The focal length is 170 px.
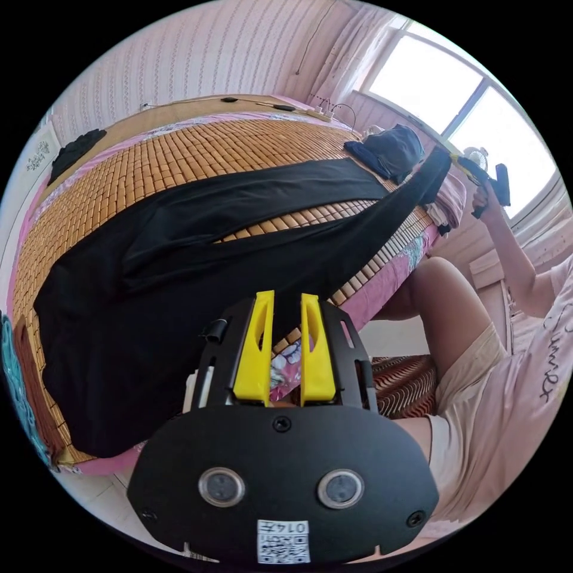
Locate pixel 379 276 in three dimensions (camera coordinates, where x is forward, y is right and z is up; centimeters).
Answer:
(31.0, 18.1, 3.2)

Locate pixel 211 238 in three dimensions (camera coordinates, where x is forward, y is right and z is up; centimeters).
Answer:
(23.5, -12.0, 8.3)

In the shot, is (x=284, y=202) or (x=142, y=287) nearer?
(x=142, y=287)

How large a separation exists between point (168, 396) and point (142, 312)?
11.0cm

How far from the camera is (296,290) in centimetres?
24.1

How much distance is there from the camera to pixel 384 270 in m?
0.320

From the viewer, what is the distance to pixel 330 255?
281mm

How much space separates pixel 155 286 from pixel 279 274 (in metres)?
0.178

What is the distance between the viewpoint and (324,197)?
34.9cm

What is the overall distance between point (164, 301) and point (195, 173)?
0.304m

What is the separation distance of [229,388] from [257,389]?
0.038ft

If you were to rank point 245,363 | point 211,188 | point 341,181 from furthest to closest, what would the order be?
point 341,181
point 211,188
point 245,363

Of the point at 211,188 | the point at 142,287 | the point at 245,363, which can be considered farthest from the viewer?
the point at 211,188

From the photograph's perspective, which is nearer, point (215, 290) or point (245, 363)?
point (245, 363)

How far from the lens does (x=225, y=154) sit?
1.128 feet

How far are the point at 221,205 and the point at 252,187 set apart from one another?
8.3cm

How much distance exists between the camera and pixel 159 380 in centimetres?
14.5

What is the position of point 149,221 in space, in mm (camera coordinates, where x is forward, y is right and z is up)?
(211, -239, 122)

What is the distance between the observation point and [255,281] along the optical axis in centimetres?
22.9

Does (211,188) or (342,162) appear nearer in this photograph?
(211,188)

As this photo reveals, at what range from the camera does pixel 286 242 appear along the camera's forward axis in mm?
269

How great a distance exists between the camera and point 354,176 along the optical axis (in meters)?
0.447

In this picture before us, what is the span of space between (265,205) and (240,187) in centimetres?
7.0
